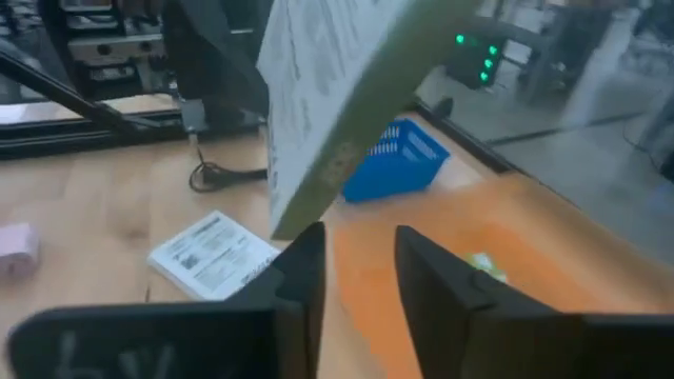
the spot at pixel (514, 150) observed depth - 2397 millimetres
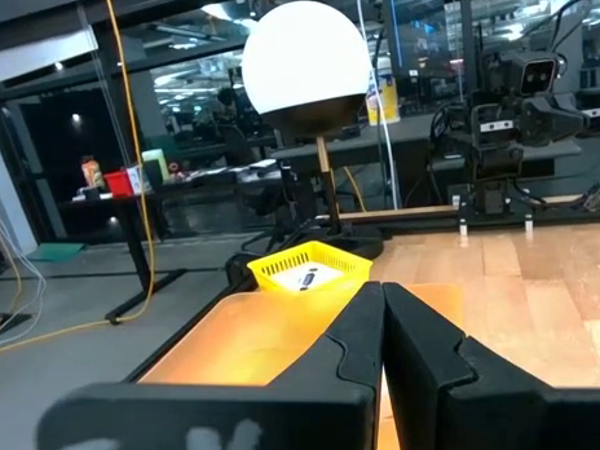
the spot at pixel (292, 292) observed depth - 454 millimetres
